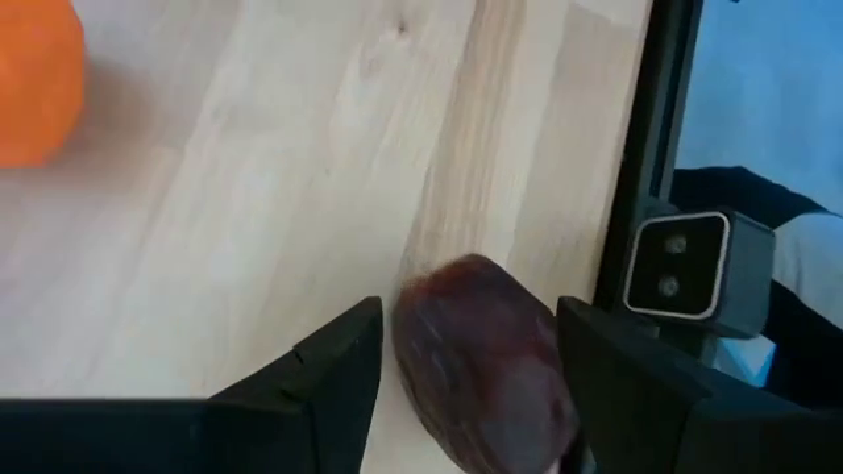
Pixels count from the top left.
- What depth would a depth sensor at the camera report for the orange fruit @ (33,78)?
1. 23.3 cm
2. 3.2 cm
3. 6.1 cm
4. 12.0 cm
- 4. 12.0 cm
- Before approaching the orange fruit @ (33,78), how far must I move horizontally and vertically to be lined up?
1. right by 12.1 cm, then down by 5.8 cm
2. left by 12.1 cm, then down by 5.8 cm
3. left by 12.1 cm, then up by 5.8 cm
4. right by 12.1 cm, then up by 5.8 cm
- 3. left by 12.1 cm, then up by 5.8 cm
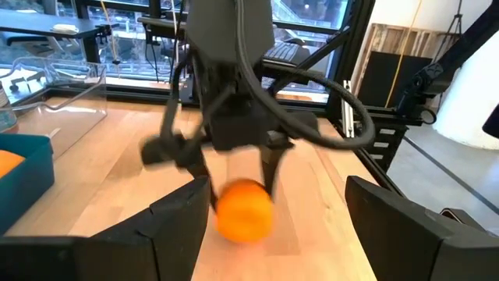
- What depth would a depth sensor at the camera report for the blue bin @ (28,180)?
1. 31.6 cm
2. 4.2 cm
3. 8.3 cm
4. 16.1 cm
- 1. 31.6 cm
